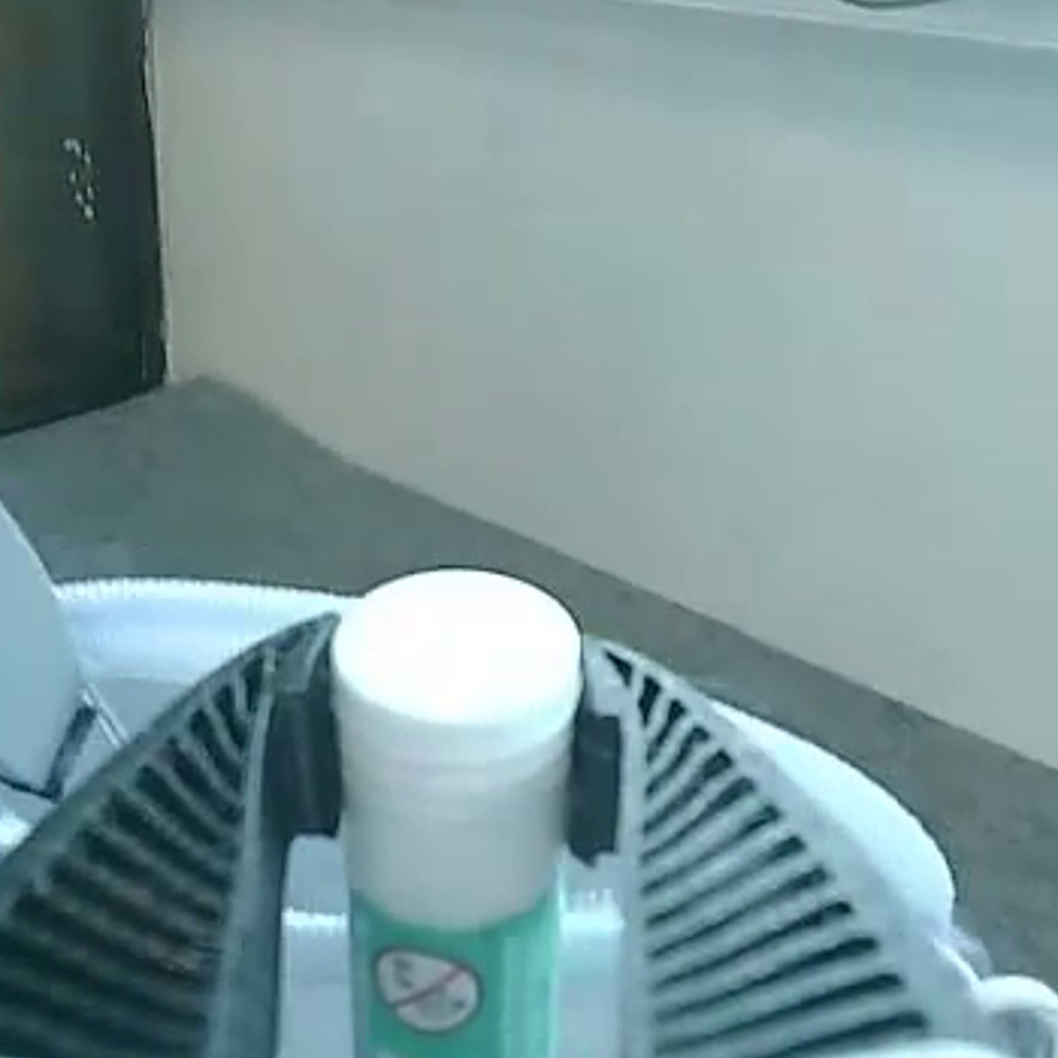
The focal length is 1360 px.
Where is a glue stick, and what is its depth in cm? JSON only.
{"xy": [457, 663], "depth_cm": 11.6}
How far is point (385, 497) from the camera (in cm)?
66.2
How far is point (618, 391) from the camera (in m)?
0.574
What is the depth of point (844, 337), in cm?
49.6
